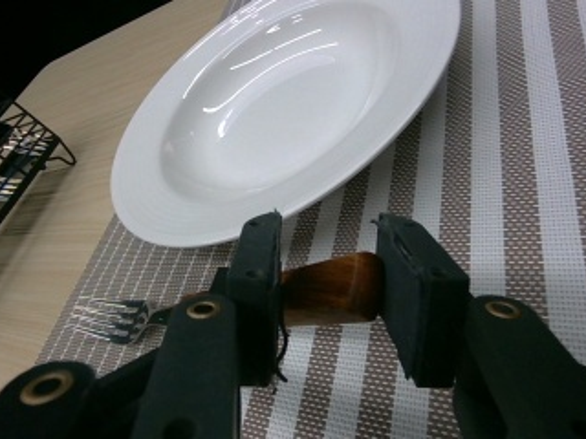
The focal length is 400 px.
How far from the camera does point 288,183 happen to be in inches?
6.92

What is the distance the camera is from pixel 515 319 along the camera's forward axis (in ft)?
0.218

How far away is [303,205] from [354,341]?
5.4 centimetres

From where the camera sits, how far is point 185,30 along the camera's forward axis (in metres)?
0.447

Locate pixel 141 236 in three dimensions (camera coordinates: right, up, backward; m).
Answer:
(-0.073, -0.008, -0.193)

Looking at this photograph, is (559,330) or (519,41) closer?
(559,330)

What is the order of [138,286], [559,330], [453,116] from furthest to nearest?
[138,286], [453,116], [559,330]

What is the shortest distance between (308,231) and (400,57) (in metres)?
0.092

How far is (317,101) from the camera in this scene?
9.28 inches

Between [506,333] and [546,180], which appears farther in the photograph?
[546,180]

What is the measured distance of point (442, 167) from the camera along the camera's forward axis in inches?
6.82

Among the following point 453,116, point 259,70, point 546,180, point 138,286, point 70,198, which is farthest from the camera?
point 70,198

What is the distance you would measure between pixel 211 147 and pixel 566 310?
0.692 ft

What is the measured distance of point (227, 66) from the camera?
0.281 meters

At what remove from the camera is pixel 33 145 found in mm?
350

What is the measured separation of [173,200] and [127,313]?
0.066 metres

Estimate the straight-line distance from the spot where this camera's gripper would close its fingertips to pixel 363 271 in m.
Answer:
0.021

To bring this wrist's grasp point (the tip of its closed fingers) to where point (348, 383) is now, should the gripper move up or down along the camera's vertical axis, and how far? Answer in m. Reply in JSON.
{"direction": "down", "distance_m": 0.052}

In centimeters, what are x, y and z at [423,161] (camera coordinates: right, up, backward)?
(5.9, 2.6, -18.0)

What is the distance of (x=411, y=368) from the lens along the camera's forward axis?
7.8 cm

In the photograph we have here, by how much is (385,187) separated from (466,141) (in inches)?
1.57

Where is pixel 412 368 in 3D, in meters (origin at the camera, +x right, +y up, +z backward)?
(0.023, -0.029, -0.077)

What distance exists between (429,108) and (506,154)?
49 millimetres

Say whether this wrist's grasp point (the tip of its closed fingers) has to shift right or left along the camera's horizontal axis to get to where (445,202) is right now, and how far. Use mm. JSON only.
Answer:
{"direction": "right", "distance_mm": 54}

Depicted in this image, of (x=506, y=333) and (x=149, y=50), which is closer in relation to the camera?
(x=506, y=333)

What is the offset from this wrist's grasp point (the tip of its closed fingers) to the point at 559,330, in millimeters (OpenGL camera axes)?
(72, -27, -7)

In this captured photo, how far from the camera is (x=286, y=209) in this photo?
15.5 cm
